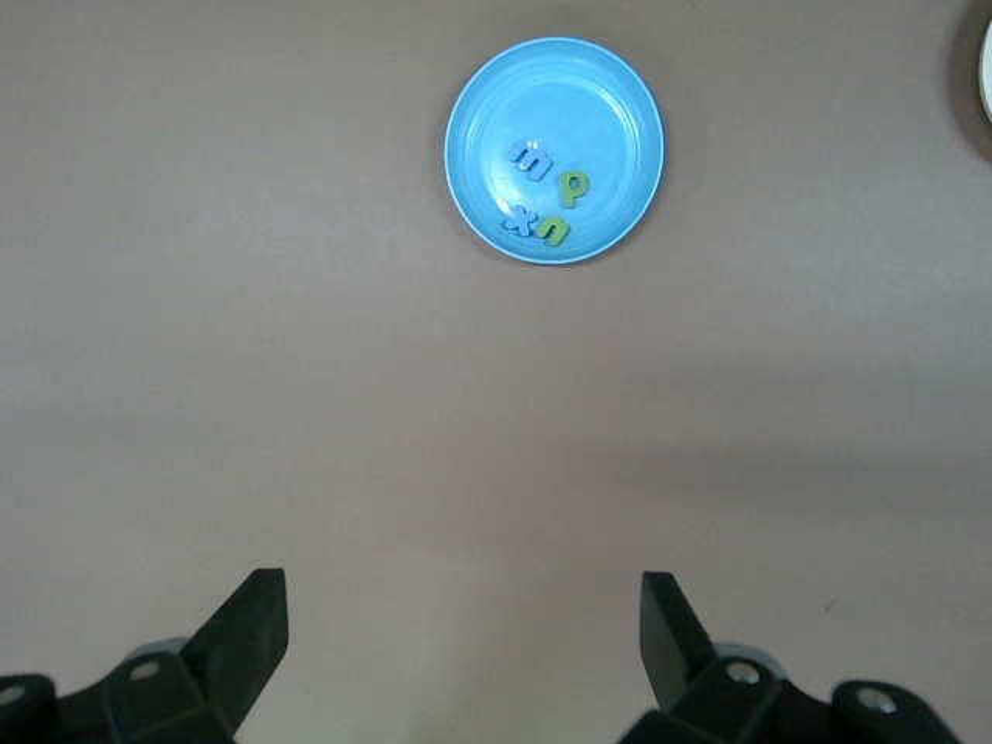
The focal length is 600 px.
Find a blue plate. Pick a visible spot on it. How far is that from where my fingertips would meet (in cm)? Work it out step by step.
Where the fingertips would meet: pixel (463, 605), depth ≈ 16.4 cm
Blue plate: pixel (628, 117), depth ≈ 54.6 cm
Ahead = object depth − fingertip depth = 54.6 − 16.4 = 38.2 cm
Right of the fingertips ≈ 12.7 cm
Down from the fingertips ≈ -30.1 cm
Distance = √(ahead² + right² + down²) = √(38.2² + 12.7² + (-30.1)²) = 50.3 cm
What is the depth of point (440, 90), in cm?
56.4
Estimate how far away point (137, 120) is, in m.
0.58
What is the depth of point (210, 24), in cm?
56.7
